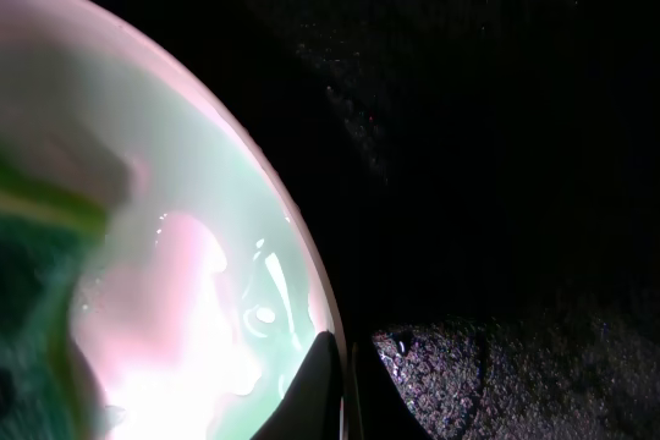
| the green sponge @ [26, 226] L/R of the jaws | Left. |
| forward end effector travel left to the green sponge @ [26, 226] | 3.3 cm. |
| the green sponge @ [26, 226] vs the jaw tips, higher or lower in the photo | Higher. |
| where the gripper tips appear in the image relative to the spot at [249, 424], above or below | Above. |
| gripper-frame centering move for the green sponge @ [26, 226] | 9.3 cm left, then 2.0 cm up. |
